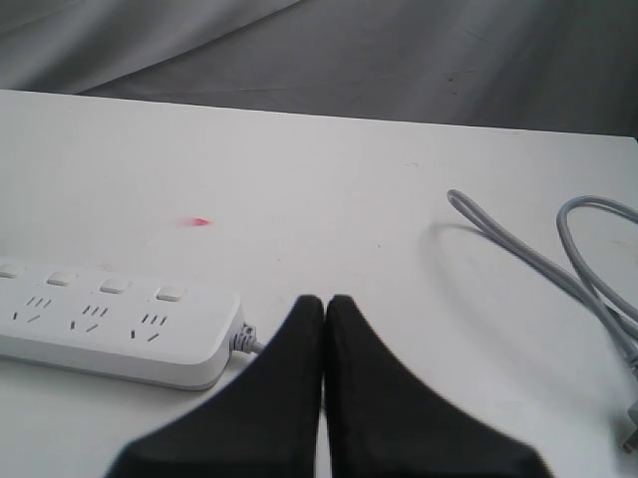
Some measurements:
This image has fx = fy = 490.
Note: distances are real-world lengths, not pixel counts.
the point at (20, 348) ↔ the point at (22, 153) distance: 352 mm
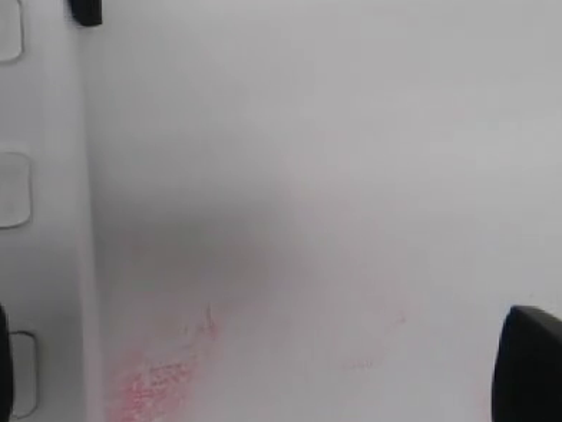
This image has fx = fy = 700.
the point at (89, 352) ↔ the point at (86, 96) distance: 74 mm
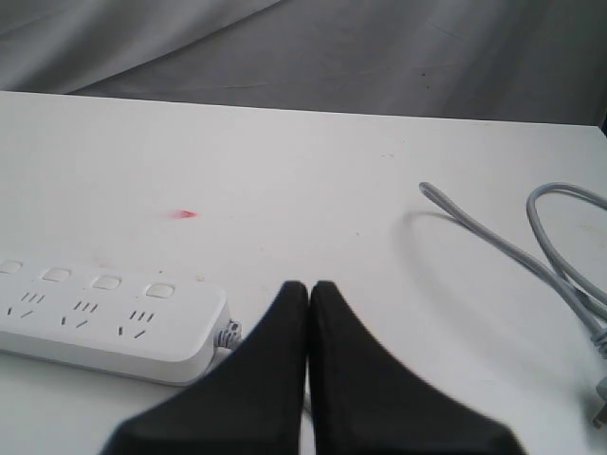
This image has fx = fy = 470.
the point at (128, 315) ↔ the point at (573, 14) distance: 1163 mm
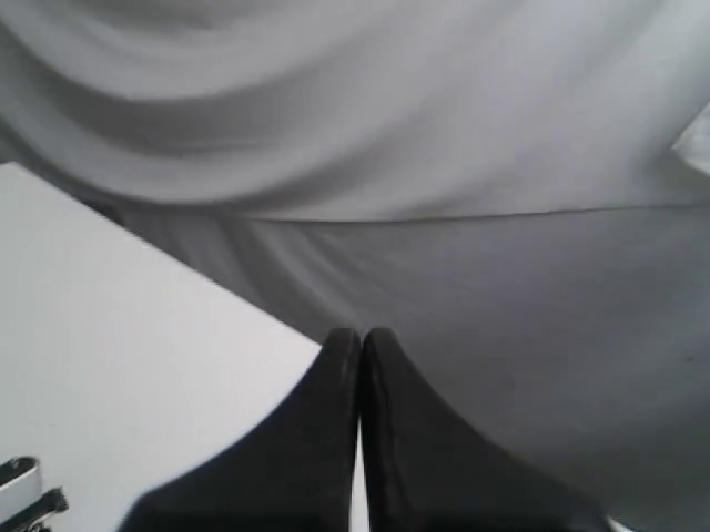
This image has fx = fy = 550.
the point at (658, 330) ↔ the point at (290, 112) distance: 861 mm
